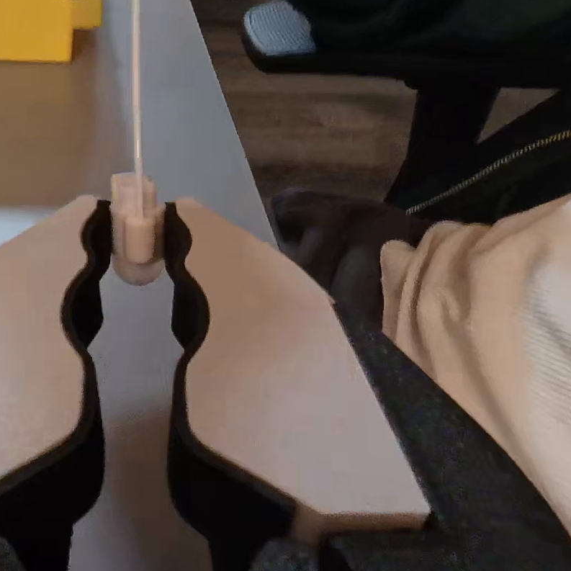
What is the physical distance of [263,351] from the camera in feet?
0.29

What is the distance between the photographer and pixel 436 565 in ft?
0.22

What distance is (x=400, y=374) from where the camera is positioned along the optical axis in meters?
0.09

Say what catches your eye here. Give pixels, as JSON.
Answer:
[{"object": "white cable tie", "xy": [134, 238]}]

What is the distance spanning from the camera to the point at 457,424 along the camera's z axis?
0.08 m

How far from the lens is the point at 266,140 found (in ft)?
5.34

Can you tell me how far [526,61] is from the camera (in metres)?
0.36

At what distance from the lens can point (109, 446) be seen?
191 mm

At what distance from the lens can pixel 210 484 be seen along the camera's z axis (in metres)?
0.07
